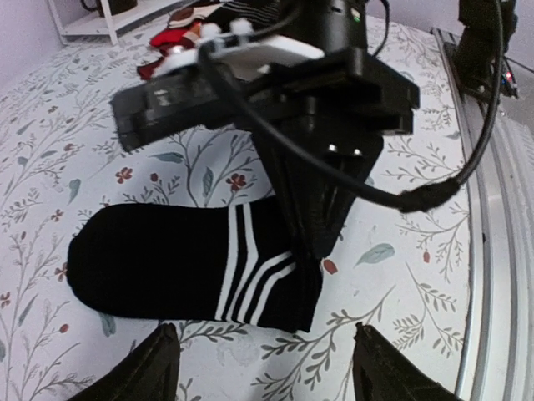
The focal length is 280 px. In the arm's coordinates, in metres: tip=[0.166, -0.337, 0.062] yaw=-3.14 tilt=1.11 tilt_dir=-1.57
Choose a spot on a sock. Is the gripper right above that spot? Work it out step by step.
Sock: at (158, 262)
Spot straight below the gripper: (264, 356)
Error right in the image ~ -0.067 m
Error up in the image ~ 0.053 m
Image right, in the arm's axes = (cos(yaw), sin(yaw)) = (cos(-3.14), sin(-3.14)) = (-1.000, -0.002)
Image up, in the arm's axes = (-sin(yaw), cos(yaw)) = (0.002, -1.000)
Move = error right * image right + error up * image up = -0.067 * (-1.000, -0.002) + 0.053 * (0.002, -1.000) = (0.067, -0.053) m
Target = tip + move = (0.166, -0.337) + (0.067, -0.053) = (0.233, -0.390) m
Length of the move = sqrt(0.067**2 + (-0.053)**2) = 0.085 m
Lined up (within 0.02 m)? 0.085 >= 0.02, so no
